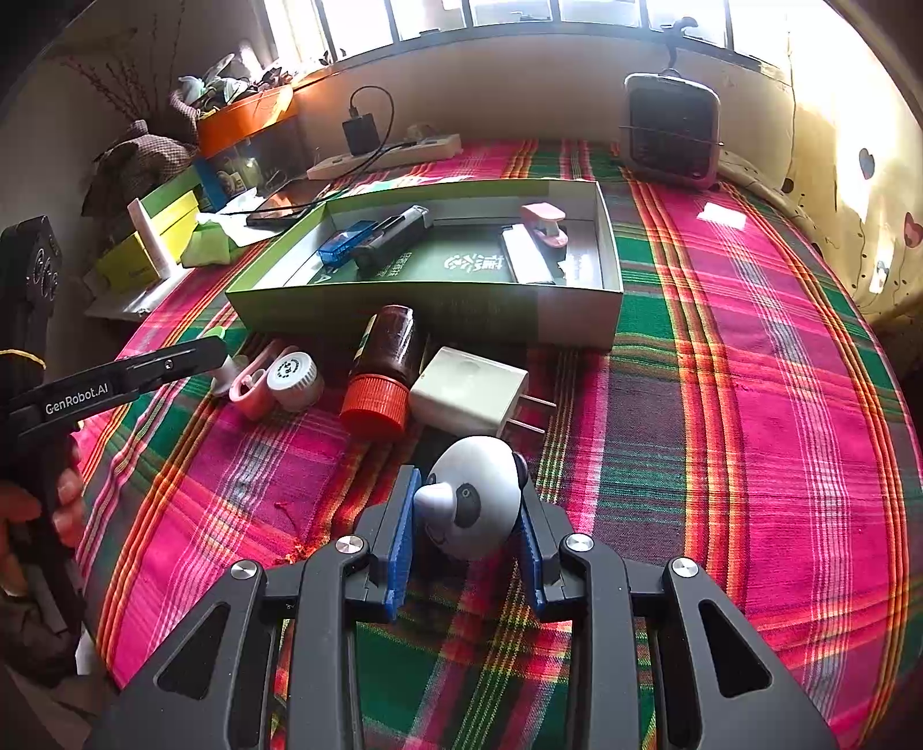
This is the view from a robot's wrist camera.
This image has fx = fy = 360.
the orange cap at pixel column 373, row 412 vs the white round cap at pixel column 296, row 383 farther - The white round cap
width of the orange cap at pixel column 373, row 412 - 2.5 centimetres
